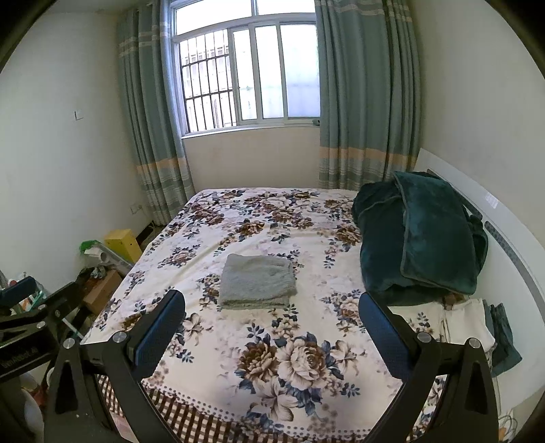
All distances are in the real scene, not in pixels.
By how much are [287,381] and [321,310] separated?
0.315 m

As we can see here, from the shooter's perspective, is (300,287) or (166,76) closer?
(300,287)

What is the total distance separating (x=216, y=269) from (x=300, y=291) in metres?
0.417

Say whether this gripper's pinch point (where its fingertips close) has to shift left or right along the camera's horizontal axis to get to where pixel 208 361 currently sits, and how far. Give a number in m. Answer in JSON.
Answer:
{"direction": "left", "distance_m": 0.214}

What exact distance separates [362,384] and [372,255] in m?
0.500

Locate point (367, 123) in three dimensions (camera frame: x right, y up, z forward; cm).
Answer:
(76.5, 85.1, 137.0)

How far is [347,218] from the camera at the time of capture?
1.241 metres

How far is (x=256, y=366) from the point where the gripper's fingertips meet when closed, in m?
0.625

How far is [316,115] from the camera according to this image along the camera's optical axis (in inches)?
63.36

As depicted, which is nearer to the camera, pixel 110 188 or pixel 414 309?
pixel 414 309

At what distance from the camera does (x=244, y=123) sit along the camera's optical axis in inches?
70.39

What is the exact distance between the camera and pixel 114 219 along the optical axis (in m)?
1.680

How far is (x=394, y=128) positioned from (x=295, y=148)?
868mm

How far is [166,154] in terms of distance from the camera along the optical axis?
5.751 feet

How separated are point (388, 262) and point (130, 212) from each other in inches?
91.46

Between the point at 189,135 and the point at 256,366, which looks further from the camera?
the point at 189,135

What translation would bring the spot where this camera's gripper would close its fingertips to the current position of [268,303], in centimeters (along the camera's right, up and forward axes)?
(-0.8, -25.5, 68.0)

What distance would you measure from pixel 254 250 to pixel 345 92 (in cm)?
132.7

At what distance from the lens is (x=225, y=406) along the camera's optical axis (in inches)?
18.38

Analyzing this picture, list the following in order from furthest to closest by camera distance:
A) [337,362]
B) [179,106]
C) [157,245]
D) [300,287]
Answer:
[179,106] → [157,245] → [300,287] → [337,362]

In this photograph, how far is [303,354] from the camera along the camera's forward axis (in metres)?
0.625

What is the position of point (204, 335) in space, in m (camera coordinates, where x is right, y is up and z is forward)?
(-0.246, -0.393, 0.691)

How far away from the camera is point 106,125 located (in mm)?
1345

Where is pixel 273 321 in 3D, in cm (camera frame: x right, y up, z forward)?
(1.3, -34.1, 74.6)

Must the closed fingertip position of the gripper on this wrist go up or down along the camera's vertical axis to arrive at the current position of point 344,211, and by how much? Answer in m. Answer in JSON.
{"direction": "up", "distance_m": 0.163}

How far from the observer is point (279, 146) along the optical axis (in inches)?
66.32

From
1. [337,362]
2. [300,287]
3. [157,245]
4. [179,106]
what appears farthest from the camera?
[179,106]
